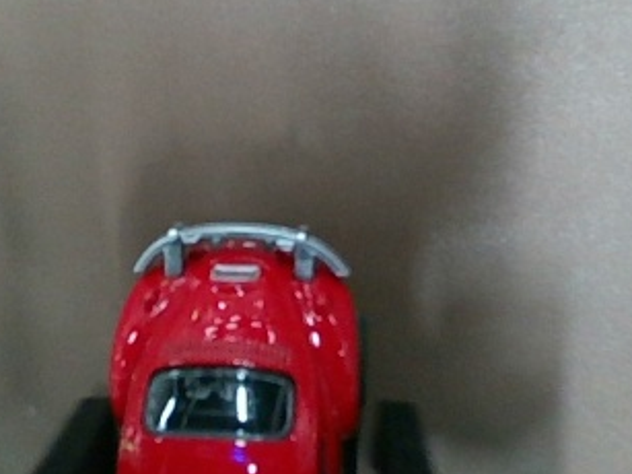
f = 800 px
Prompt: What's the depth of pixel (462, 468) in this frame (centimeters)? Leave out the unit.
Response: 16.8

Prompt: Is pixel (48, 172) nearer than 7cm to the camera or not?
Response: no

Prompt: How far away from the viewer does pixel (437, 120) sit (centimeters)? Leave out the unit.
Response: 15.1

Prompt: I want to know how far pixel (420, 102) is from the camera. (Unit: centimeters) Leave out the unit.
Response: 15.0

